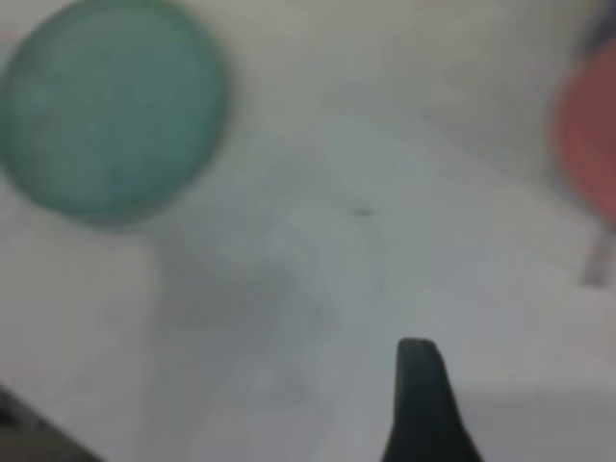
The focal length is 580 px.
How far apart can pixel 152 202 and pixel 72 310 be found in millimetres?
100

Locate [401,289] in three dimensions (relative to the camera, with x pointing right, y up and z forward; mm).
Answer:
(66, -36, 392)

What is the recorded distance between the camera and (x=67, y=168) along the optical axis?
0.47 metres

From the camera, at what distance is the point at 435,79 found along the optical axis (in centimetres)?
43.7

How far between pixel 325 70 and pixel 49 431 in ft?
1.10

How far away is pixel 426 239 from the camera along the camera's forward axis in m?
0.40

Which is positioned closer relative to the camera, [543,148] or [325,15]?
[543,148]

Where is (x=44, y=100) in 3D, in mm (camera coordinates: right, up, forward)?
(-216, 113, 494)

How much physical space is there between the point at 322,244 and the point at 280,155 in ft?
0.26

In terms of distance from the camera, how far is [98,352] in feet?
1.40

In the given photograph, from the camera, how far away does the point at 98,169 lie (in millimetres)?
466

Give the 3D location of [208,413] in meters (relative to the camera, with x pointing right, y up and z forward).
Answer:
(-0.063, -0.119, 0.395)

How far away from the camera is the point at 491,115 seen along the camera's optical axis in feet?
1.37

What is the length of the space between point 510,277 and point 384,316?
3.32 inches

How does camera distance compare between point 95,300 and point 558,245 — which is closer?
point 558,245

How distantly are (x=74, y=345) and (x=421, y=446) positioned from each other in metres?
0.40

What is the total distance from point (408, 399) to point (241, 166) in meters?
0.36

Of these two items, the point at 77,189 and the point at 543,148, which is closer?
the point at 543,148

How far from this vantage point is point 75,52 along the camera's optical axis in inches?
19.81

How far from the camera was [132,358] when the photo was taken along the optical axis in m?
0.42

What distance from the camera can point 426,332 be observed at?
38.0 cm
